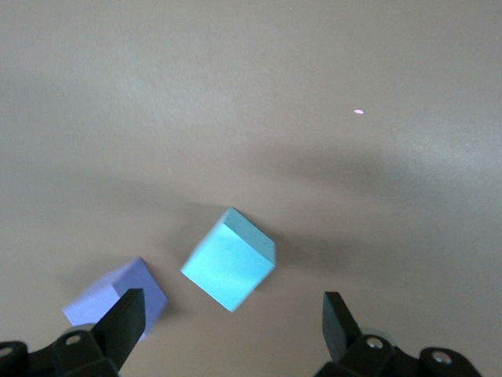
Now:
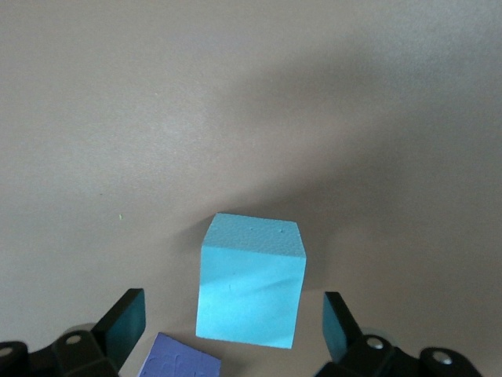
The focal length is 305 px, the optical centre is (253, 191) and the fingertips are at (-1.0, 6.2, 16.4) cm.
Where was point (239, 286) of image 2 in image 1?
[225, 257]
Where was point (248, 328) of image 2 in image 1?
[214, 286]
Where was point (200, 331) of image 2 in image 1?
[185, 270]
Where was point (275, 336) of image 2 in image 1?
[228, 300]
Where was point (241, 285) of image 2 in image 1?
[226, 257]
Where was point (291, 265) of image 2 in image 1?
[263, 264]
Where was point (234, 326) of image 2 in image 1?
[207, 279]
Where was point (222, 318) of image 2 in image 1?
[203, 270]
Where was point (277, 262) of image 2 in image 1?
[256, 258]
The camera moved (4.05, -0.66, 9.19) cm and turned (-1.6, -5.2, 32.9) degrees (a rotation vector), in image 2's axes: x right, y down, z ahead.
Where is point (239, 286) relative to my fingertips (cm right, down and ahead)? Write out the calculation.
In image 1: (225, 257)
Lens distortion: small
Without the rotation = (225, 257) rotated by (1.6, 5.2, -32.9) degrees = (289, 246)
Shift in x = 289 − 239 = 50 px
Pixels from centre = 289 − 253 = 36 px
Depth = (focal length × move right − pixels from centre × move ahead) / shift = (305 × 4.05 − 36 × 9.19) / 50 = (1235.25 − 330.84) / 50 = 904.41 / 50 = 18.1 cm
Right of the camera = (x − centre x) × depth / focal length = (239 − 253) × 18.1 / 305 = -0.8 cm
Down from the camera = (y − centre y) × depth / focal length = (286 − 191) × 18.1 / 305 = 5.6 cm
From the fingertips = (right, down, depth) − fingertips = (-0.8, 5.6, 18.1) − (-1.0, 6.2, 16.4) = (0.2, -0.6, 1.7) cm
Would the fingertips close on that exact spot? no
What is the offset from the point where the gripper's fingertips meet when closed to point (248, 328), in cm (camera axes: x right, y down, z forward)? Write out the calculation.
In image 1: (214, 286)
Lens distortion: small
Without the rotation = (214, 286) rotated by (1.6, 5.2, -32.9) degrees = (295, 275)
Shift in y = 275 − 328 = -53 px
Pixels from centre = 275 − 191 = 84 px
Depth = (focal length × move down − pixels from centre × move ahead) / shift = (305 × (-0.66) − 84 × 9.19) / (-53) = (-201.3 − 771.96) / (-53) = -973.26 / (-53) = 18.4 cm
Right of the camera = (x − centre x) × depth / focal length = (248 − 253) × 18.4 / 305 = -0.3 cm
Down from the camera = (y − centre y) × depth / focal length = (328 − 191) × 18.4 / 305 = 8.3 cm
From the fingertips = (right, down, depth) − fingertips = (-0.3, 8.3, 18.4) − (-1.0, 6.2, 16.4) = (0.7, 2.1, 2.0) cm
Would the fingertips close on that exact spot? no
